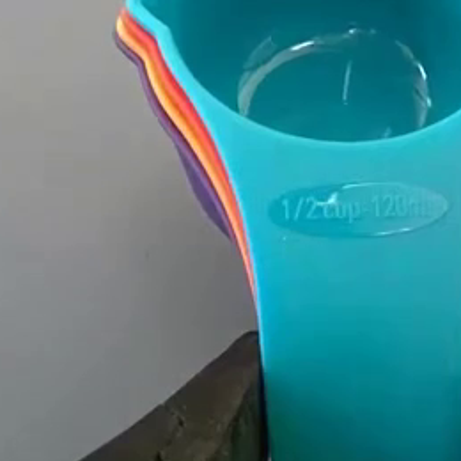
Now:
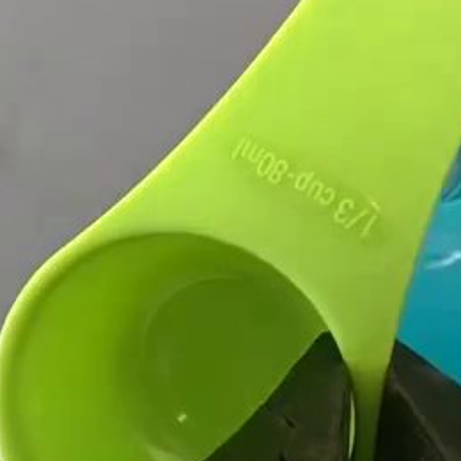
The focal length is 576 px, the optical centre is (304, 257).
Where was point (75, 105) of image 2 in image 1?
out of view
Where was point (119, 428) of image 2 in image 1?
out of view
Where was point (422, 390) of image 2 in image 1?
on the gripper
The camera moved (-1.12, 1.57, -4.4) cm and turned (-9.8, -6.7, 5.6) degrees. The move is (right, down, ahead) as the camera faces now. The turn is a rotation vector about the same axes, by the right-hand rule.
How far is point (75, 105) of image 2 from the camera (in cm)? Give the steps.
In image 1: out of view, so can't triangulate
Estimated depth ≈ 25.7 cm
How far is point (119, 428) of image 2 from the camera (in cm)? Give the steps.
In image 1: out of view, so can't triangulate
Estimated depth ≈ 11.4 cm
